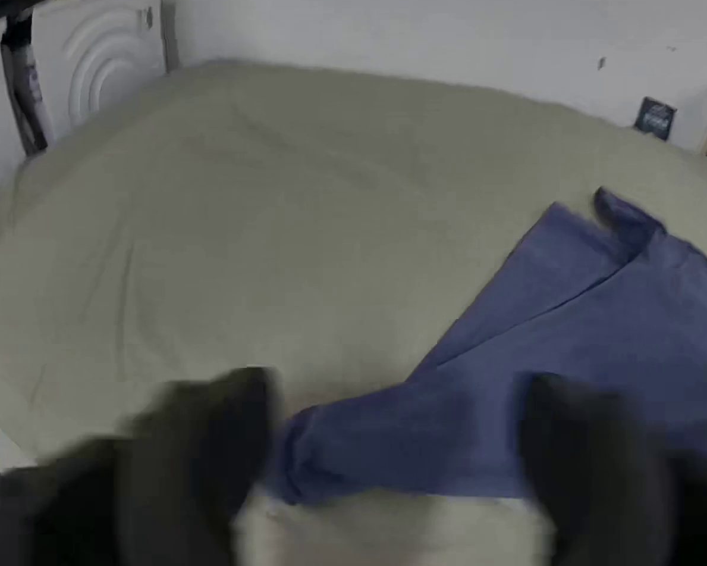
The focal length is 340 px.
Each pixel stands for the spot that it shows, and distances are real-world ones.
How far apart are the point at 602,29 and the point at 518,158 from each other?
2.522 feet

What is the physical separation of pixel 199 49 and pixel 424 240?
4.170 ft

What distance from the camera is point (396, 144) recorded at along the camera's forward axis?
20.49 inches

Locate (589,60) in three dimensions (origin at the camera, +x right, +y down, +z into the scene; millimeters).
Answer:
(764, -713, 745)

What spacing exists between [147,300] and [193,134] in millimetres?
382

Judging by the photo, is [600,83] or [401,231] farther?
[600,83]

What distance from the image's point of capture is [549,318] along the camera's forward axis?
28.3 centimetres

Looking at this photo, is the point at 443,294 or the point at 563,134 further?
the point at 563,134

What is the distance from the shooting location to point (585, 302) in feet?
0.95

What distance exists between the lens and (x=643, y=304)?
0.918ft

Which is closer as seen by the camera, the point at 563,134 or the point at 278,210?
the point at 278,210

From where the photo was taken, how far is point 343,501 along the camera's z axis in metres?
0.20

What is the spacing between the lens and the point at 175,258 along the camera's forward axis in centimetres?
33.5

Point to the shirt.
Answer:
(599,349)

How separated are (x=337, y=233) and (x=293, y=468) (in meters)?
0.24

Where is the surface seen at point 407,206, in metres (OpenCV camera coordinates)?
(0.066, -0.093, 0.403)

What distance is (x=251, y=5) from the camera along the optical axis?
34.32 inches

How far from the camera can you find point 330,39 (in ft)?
3.02
